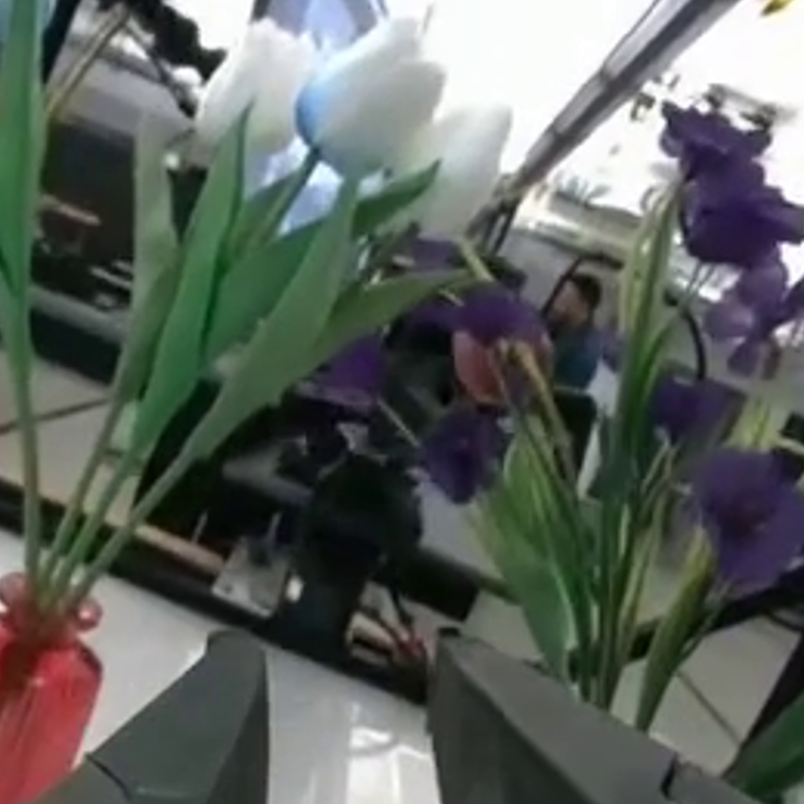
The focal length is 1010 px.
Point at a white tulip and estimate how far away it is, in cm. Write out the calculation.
Position in the image: (369, 100)
Edges: (318, 154), (423, 49)
Apparent size = sqrt((423 - 318)^2 + (154 - 49)^2) = 148 px
Real size: about 4.3 cm
Distance from the camera = focal length * real size / apparent size = 1010 * 4.3 / 148 = 29.3 cm
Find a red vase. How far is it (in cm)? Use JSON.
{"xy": [13, 694], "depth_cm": 32.0}
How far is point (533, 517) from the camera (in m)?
0.335
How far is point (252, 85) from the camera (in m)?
0.321
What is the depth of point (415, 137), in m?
0.304
